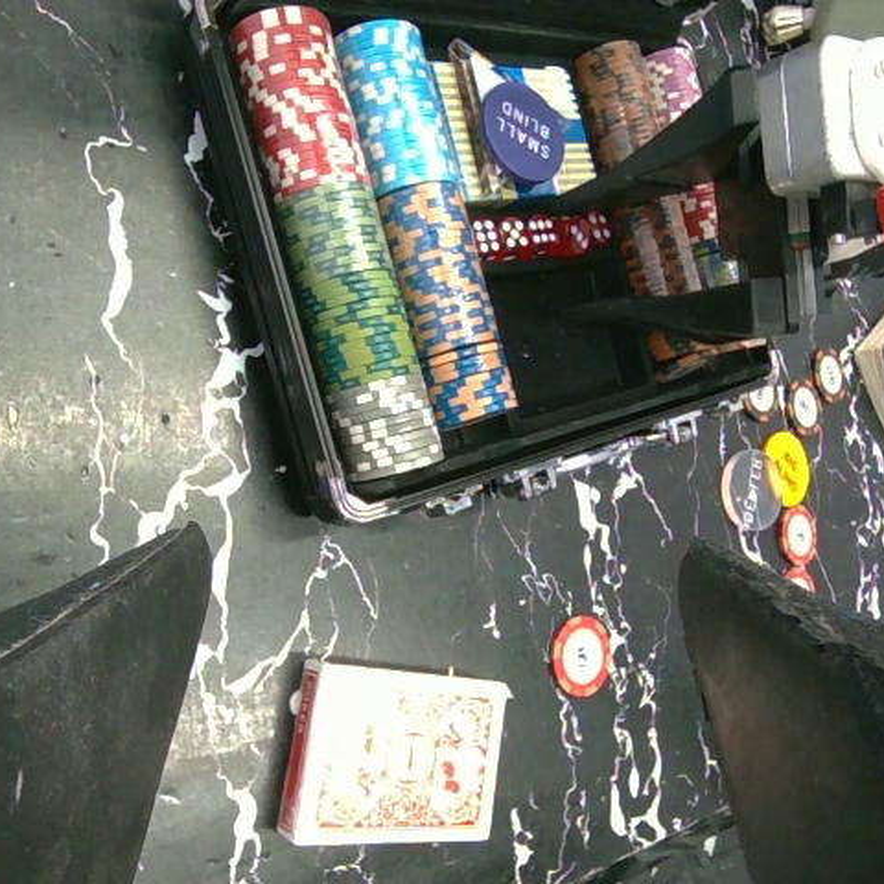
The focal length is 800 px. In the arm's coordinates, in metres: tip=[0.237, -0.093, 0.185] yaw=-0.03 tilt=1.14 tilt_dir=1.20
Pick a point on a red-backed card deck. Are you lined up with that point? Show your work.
Red-backed card deck: at (396, 746)
Spot straight below the gripper: (158, 555)
Error right in the picture ≈ 0.091 m
Error up in the picture ≈ -0.073 m
Picture right, in the arm's axes = (cos(yaw), sin(yaw)) = (cos(-0.03), sin(-0.03)) = (1.000, -0.030)
Picture up, in the arm's axes = (-sin(yaw), cos(yaw)) = (0.030, 1.000)
Move = error right × picture right + error up × picture up = 0.091 × (1.000, -0.030) + (-0.073) × (0.030, 1.000) = (0.089, -0.076) m
New position = tip + move = (0.237, -0.093) + (0.089, -0.076) = (0.326, -0.169) m
Distance to move = √(0.089² + (-0.076)²) = 0.117 m
Lined up (within 0.02 m)? 0.117 ≥ 0.02, so no
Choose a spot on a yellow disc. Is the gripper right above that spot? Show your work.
Yellow disc: at (787, 452)
Spot straight below the gripper: (158, 555)
Error right in the picture ≈ 0.396 m
Error up in the picture ≈ 0.073 m
Picture right, in the arm's axes = (cos(yaw), sin(yaw)) = (cos(-0.03), sin(-0.03)) = (1.000, -0.030)
Picture up, in the arm's axes = (-sin(yaw), cos(yaw)) = (0.030, 1.000)
Move = error right × picture right + error up × picture up = 0.396 × (1.000, -0.030) + 0.073 × (0.030, 1.000) = (0.398, 0.061) m
New position = tip + move = (0.237, -0.093) + (0.398, 0.061) = (0.635, -0.032) m
Distance to move = √(0.398² + 0.061²) = 0.403 m
Lined up (within 0.02 m)? 0.403 ≥ 0.02, so no
